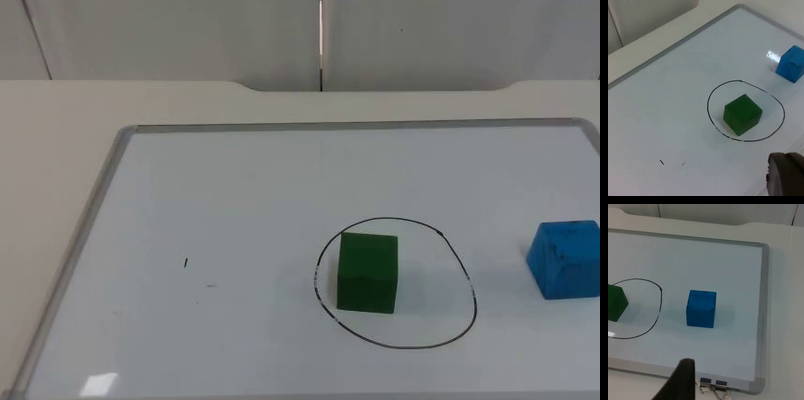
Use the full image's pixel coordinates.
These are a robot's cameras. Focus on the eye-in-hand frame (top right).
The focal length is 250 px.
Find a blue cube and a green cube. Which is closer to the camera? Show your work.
Blue cube: at (794, 63), depth ≈ 52.2 cm
Green cube: at (742, 113), depth ≈ 45.6 cm
Depths: 45.6 < 52.2
Closer: green cube
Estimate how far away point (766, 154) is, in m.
0.46
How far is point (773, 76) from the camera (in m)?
0.57
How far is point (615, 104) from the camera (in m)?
0.56
